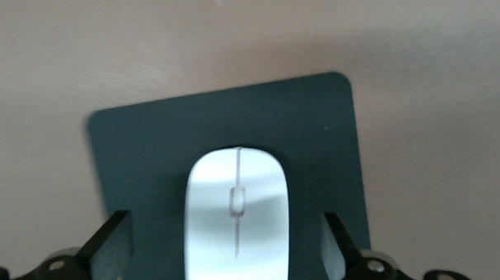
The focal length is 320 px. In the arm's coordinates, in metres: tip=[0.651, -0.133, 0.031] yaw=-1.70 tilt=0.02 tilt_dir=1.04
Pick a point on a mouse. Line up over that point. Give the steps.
Mouse: pixel (236, 234)
Spot straight below the gripper: (227, 223)
Error right in the picture ≈ 0.004 m
Error up in the picture ≈ -0.007 m
Picture right, in the arm's axes = (cos(yaw), sin(yaw)) = (cos(-1.70), sin(-1.70)) = (-0.129, -0.992)
Picture up, in the arm's axes = (-sin(yaw), cos(yaw)) = (0.992, -0.129)
Move = error right * picture right + error up * picture up = 0.004 * (-0.129, -0.992) + (-0.007) * (0.992, -0.129) = (-0.007, -0.003) m
New position = tip + move = (0.651, -0.133) + (-0.007, -0.003) = (0.644, -0.136) m
Length of the move = sqrt((-0.007)^2 + (-0.003)^2) = 0.008 m
Already lined up (within 0.02 m)? 0.008 < 0.02, so yes
